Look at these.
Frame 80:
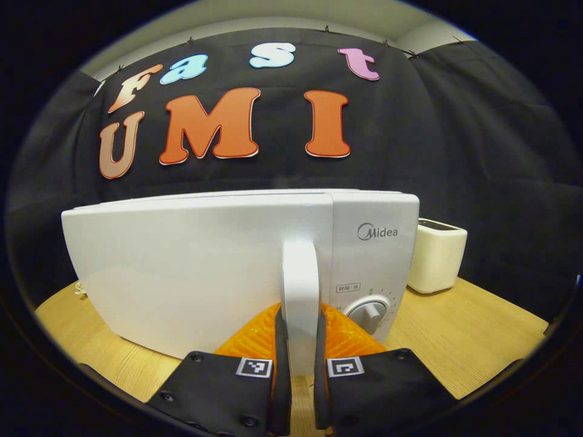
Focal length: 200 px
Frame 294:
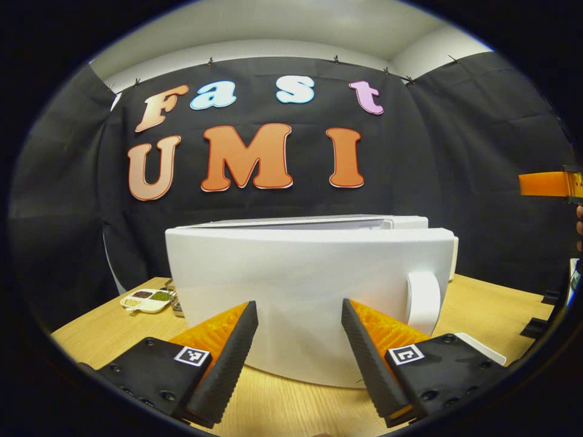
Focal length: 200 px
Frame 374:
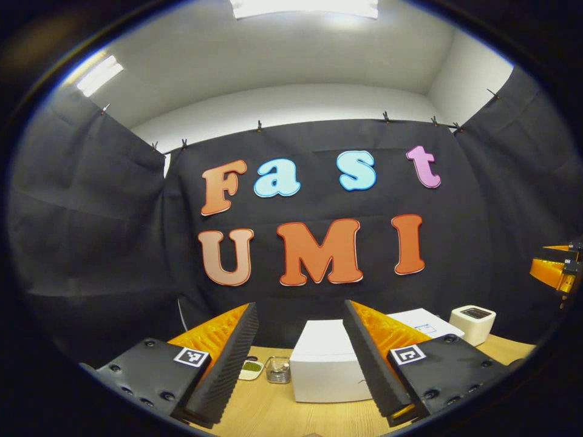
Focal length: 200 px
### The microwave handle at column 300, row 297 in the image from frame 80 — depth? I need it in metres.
0.104 m.

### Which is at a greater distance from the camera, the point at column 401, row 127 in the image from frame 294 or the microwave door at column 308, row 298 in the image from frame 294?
The point at column 401, row 127 in the image from frame 294.

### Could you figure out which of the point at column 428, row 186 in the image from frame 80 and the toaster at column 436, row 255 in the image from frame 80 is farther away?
The point at column 428, row 186 in the image from frame 80.

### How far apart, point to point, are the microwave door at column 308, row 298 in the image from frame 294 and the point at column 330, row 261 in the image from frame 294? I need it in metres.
0.041 m.

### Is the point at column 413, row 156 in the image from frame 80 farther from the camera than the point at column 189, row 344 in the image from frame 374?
Yes.

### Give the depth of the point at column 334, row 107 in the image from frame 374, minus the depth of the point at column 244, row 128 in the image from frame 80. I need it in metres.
0.910 m.

